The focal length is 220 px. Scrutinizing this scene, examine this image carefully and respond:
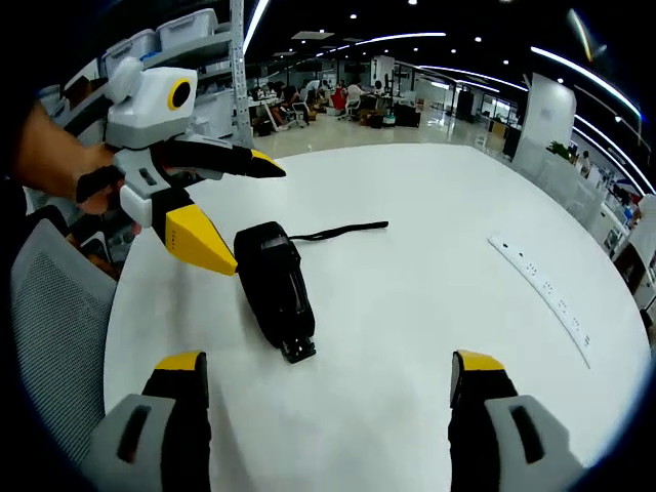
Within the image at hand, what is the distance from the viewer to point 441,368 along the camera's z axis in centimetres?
15.1

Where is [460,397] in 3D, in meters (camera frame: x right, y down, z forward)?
(0.057, 0.062, 0.064)

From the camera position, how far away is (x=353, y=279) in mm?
228

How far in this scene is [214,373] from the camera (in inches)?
5.90

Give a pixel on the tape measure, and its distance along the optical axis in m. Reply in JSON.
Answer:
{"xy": [276, 286], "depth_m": 0.148}

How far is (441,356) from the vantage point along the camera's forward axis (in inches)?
6.29

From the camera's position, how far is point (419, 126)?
383.2cm

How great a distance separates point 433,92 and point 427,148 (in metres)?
5.444

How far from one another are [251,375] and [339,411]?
3.09 inches

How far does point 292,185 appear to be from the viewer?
394 millimetres

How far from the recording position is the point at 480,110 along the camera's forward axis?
3.622 meters

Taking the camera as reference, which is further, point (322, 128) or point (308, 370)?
point (322, 128)

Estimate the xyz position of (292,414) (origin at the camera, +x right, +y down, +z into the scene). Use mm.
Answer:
(-29, 125, 130)

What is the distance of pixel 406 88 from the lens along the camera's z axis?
3925 millimetres

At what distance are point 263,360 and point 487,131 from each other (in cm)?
616.9

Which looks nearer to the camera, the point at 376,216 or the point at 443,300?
the point at 443,300

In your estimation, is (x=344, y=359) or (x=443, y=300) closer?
(x=344, y=359)

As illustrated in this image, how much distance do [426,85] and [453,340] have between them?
19.992 ft
